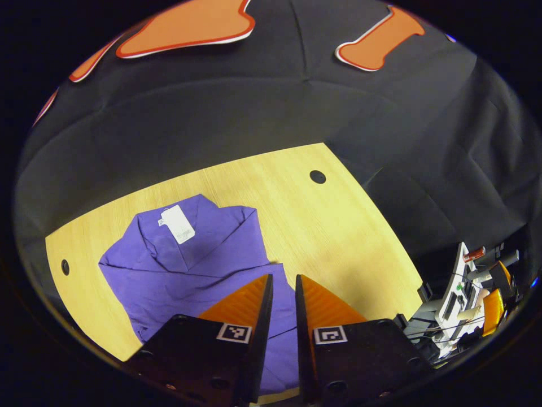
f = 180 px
> Next: depth of the surface at (169,173) minus depth of the surface at (176,124).
15 cm
> Next: depth of the surface at (383,117) minus depth of the surface at (174,134).
15 cm
> Next, the distance between the surface at (176,124) and the surface at (321,313).
35 cm
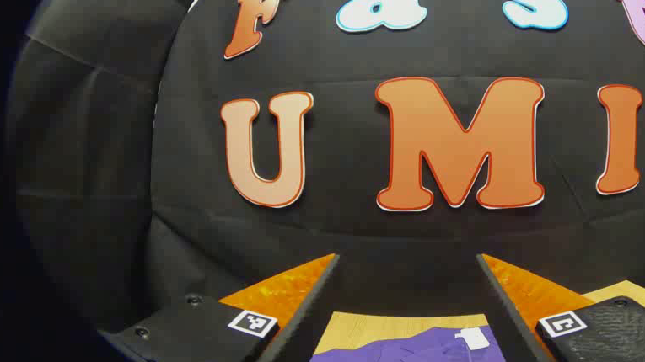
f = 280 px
> Next, the distance between the surface at (319,87) and the surface at (578,11).
74 cm
